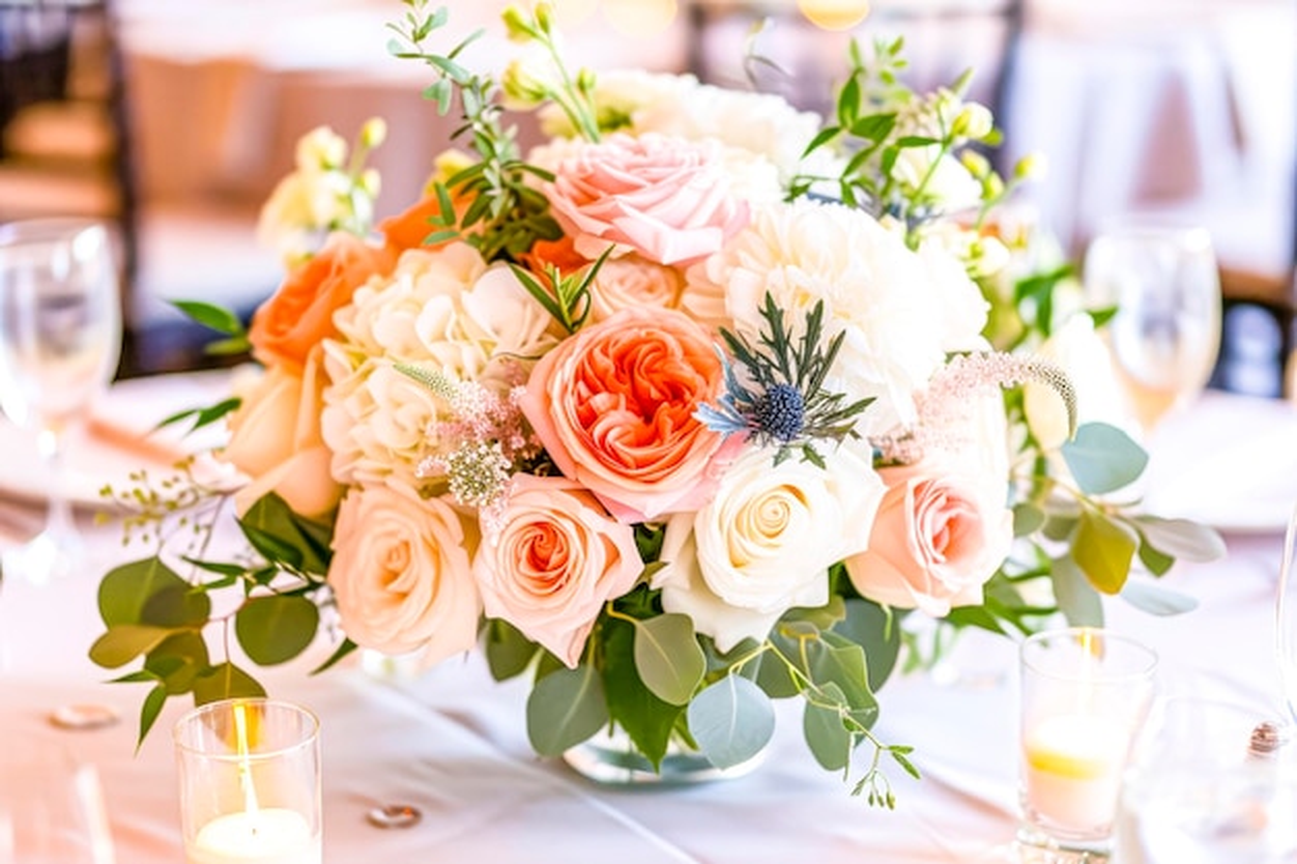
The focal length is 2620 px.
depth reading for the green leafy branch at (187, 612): 117.8 centimetres
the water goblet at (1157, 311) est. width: 7.3 centimetres
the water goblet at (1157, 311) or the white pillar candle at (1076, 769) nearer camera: the white pillar candle
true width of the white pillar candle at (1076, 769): 3.9 centimetres
